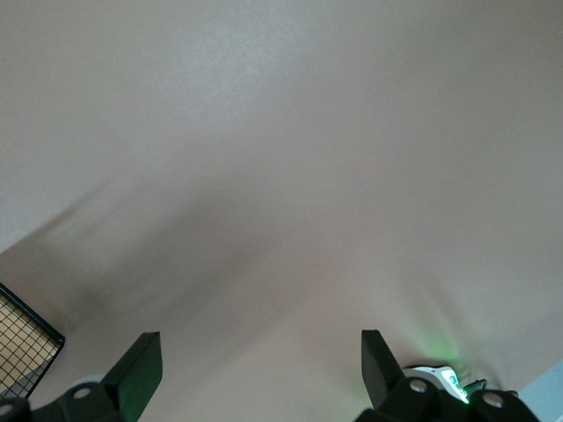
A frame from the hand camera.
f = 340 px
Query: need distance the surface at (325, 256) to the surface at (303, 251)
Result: 0.037 m
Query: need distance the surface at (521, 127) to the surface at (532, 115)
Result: 0.027 m
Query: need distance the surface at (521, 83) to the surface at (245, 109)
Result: 0.445 m
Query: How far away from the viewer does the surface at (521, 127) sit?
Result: 0.565 m
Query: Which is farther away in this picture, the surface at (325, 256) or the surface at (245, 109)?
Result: the surface at (325, 256)
